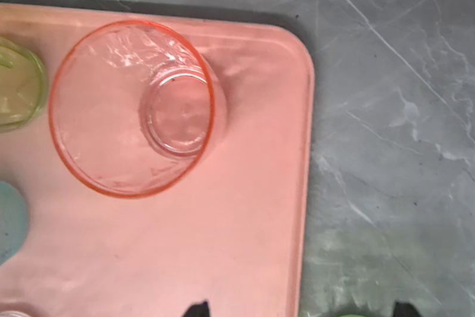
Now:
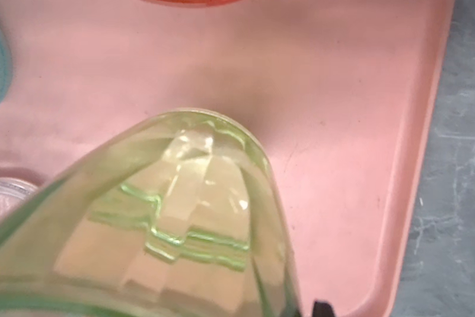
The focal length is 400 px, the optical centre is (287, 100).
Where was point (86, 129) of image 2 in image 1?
[73, 270]
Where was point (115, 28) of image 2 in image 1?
[100, 198]
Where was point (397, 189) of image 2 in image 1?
[290, 305]
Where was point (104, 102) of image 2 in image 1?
[87, 249]
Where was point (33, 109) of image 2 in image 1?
[38, 256]
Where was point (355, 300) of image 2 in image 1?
out of view
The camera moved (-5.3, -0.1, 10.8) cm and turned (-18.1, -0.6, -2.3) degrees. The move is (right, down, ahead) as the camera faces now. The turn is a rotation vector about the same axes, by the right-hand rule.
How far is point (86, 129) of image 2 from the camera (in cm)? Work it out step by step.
In image 1: (73, 270)
Lens distortion: small, but non-square pixels can throw off triangulation
Estimated depth ~ 19.8 cm
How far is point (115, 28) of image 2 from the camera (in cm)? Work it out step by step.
In image 1: (100, 198)
Lens distortion: small, but non-square pixels can throw off triangulation
Estimated depth ~ 18.6 cm
